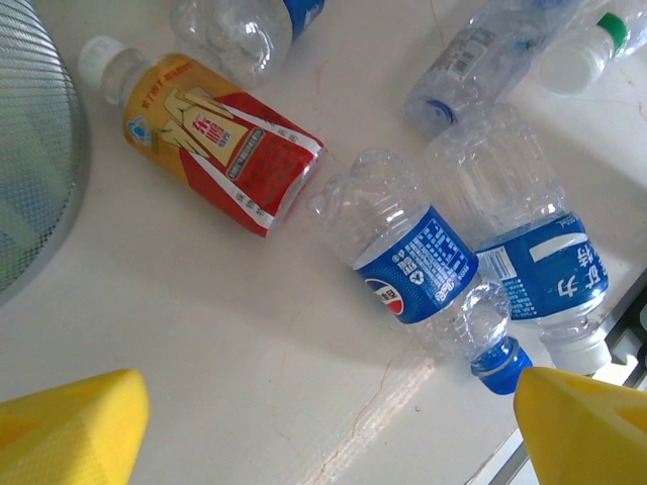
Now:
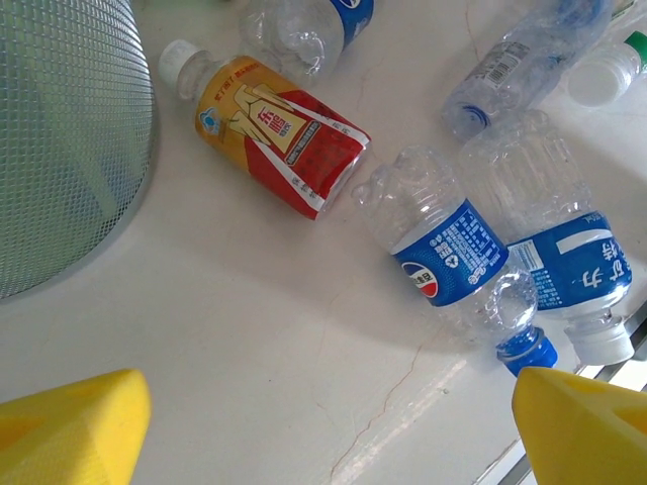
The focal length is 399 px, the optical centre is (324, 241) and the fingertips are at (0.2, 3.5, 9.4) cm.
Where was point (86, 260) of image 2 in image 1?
[6, 295]
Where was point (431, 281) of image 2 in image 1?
[396, 299]
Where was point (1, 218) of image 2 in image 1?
out of view
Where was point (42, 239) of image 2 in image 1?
out of view
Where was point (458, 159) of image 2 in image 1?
[424, 158]
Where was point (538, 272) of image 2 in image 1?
[511, 281]
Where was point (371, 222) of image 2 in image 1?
[329, 236]
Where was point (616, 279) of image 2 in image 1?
[592, 286]
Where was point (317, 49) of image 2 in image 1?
[261, 43]
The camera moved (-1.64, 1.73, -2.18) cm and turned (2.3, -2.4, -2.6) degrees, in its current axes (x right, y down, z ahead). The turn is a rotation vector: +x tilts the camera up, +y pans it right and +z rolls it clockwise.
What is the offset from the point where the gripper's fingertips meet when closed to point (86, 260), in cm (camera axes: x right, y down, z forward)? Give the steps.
In image 1: (6, 295)
Lens distortion: small
Without the rotation = (6, 295) rotated by (-2.3, 2.4, 2.6) degrees = (28, 296)
Shift in x = 28 - 86 = -58 px
Pixels from centre = 28 - 324 = -296 px
Depth = (focal length * move right - pixels from centre * move ahead) / shift = (399 * (-1.64) - (-296) * (-2.18)) / (-58) = (-654.36 - 645.28) / (-58) = -1299.64 / (-58) = 22.4 cm
Right of the camera ≈ -13.5 cm
Down from the camera ≈ 1.0 cm
Offset = (right, down, depth) - fingertips = (-13.5, 1.0, 22.4) - (0.2, 3.5, 9.4) = (-13.7, -2.5, 13.0) cm
Between the fingers? no
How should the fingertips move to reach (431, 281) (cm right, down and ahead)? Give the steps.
In image 1: (396, 299)
Lens distortion: small
Without the rotation = (396, 299) rotated by (-2.3, 2.4, 2.6) degrees = (411, 320)
Shift in y = 320 - 281 = 39 px
Pixels from centre = 320 - 241 = 79 px
Depth = (focal length * move down - pixels from centre * move ahead) / shift = (399 * 1.73 - 79 * (-2.18)) / 39 = (690.27 - (-172.22)) / 39 = 862.49 / 39 = 22.1 cm
Right of the camera = (x - centre x) * depth / focal length = (431 - 324) * 22.1 / 399 = 5.9 cm
Down from the camera = (y - centre y) * depth / focal length = (281 - 241) * 22.1 / 399 = 2.2 cm
Offset = (right, down, depth) - fingertips = (5.9, 2.2, 22.1) - (0.2, 3.5, 9.4) = (5.7, -1.3, 12.7) cm
Between the fingers? no
